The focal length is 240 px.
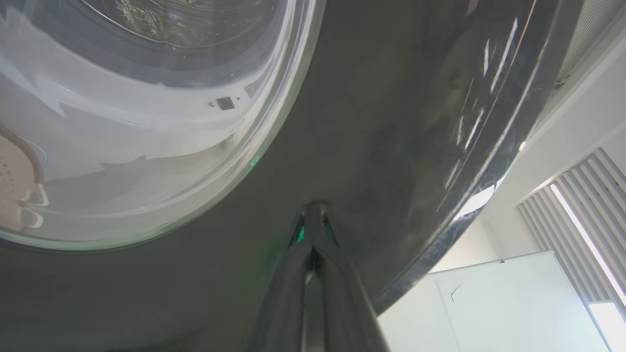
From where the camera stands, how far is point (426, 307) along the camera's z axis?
128.7 cm

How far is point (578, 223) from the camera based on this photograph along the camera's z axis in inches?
65.66

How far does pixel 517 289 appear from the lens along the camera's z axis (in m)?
1.268

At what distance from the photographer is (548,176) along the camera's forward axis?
6.091ft

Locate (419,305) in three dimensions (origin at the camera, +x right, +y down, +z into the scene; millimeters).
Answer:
(587, 745, 1296)

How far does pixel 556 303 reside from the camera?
3.936 ft

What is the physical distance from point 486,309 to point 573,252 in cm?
111.3

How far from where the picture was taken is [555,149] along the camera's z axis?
1767mm

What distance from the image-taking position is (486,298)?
1266 mm

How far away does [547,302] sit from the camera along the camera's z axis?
1212 mm

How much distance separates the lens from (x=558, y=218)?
71.67 inches

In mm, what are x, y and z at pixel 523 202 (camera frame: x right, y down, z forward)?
(1942, 290, 2138)

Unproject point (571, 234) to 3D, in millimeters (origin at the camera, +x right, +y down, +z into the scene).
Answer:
(1958, 486, 1702)
